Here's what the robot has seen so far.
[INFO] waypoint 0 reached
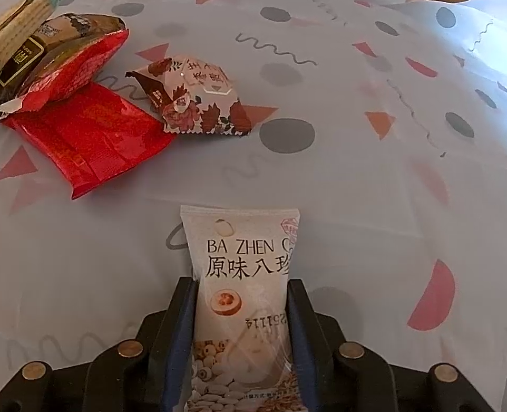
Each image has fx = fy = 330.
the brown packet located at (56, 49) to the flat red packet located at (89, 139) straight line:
8.2 centimeters
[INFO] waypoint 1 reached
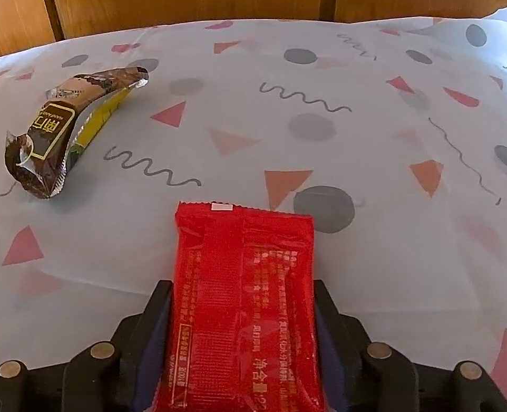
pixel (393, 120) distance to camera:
20.2 centimeters
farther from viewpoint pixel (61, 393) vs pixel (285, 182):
Pixel (285, 182)
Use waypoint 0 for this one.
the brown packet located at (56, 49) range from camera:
15.6 centimeters
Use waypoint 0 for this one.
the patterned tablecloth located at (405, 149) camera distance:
18.9 centimeters
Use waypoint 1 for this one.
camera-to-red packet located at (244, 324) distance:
9.6 centimeters
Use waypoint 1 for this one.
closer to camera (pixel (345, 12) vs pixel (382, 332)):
Pixel (382, 332)
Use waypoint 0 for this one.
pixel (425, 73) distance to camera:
25.9 centimeters
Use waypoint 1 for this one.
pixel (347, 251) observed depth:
13.5 centimeters
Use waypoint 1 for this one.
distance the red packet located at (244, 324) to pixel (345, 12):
38.8 centimeters
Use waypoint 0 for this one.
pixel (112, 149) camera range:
13.6 centimeters
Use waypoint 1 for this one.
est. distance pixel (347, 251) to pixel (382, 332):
3.9 centimeters
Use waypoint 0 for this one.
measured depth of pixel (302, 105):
19.4 centimeters
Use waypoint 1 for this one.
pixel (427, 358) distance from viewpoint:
10.1 centimeters
